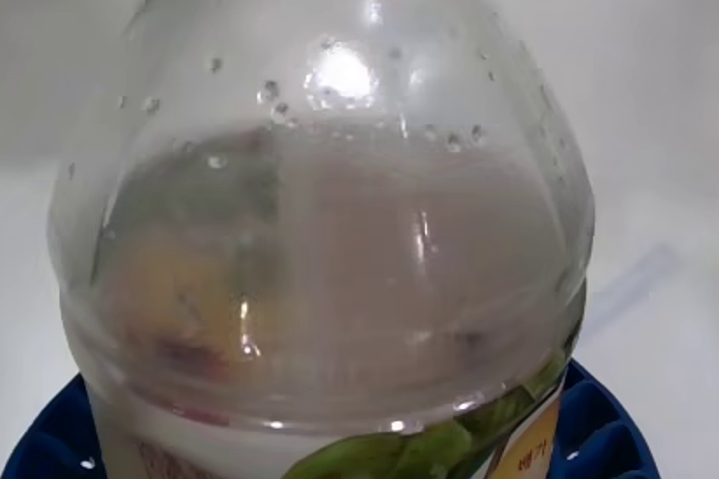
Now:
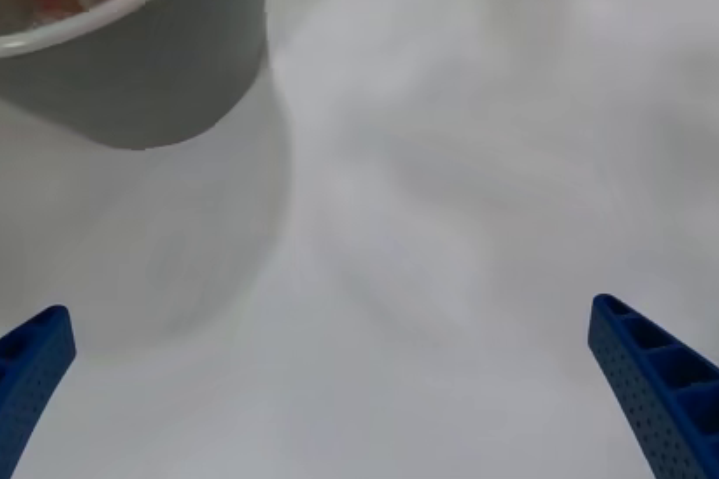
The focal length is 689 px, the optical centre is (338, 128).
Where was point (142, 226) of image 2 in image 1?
[52, 34]
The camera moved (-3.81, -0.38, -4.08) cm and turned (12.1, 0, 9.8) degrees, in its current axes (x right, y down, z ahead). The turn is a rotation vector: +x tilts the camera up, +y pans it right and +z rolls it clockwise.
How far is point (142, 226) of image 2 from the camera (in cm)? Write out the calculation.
Same point in image 1: (52, 34)
Lens distortion: small
Without the rotation = (52, 34) rotated by (-12.1, 0, -9.8) degrees = (52, 230)
Parallax in x = 52 - 142 = -90 px
Pixels from centre = 52 - 338 = -286 px
Depth = (focal length · move right - pixels from centre · move ahead) / parallax = (689 · (-3.81) - (-286) · (-4.08)) / (-90) = (-2625.09 - 1166.88) / (-90) = -3791.97 / (-90) = 42.1 cm
